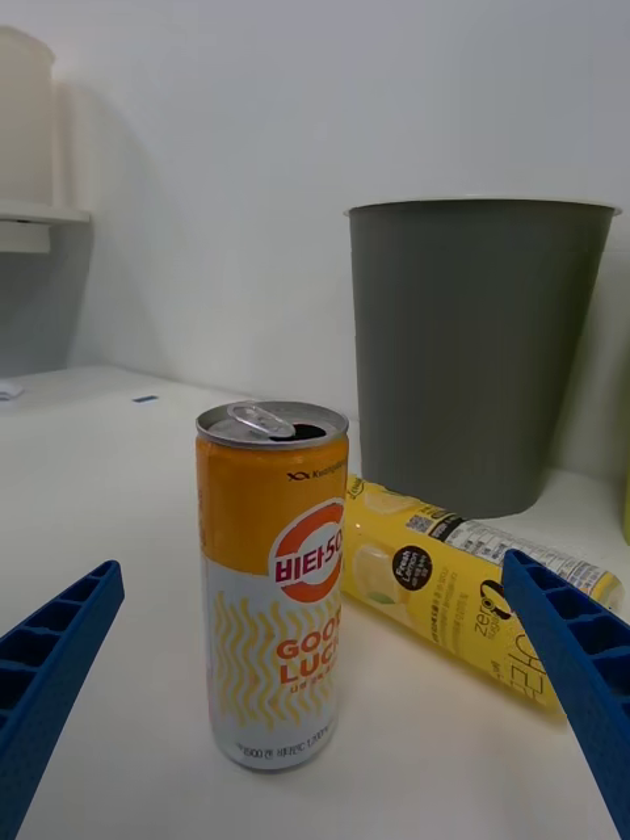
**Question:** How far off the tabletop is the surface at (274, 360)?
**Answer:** Measured up from the tabletop, the surface at (274, 360) is at 5.9cm.

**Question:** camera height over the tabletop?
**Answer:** The camera is 18.6cm above the tabletop.

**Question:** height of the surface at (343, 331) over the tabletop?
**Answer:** The surface at (343, 331) is 10.9cm above the tabletop.

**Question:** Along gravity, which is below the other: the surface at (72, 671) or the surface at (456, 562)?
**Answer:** Of the surface at (72, 671) and the surface at (456, 562), the surface at (456, 562) is lower.

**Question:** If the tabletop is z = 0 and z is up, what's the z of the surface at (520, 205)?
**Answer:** Relative to the tabletop, the height of the surface at (520, 205) is 22.3cm.

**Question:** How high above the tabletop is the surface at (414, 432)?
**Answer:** Relative to the tabletop, the height of the surface at (414, 432) is 6.5cm.

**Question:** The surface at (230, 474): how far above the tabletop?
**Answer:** Relative to the tabletop, the height of the surface at (230, 474) is 12.4cm.

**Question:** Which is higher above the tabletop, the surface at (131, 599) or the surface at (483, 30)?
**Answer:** The one that's higher is the surface at (483, 30).

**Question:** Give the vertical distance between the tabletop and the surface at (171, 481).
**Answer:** Measured up from the tabletop, the surface at (171, 481) is at 0.0cm.

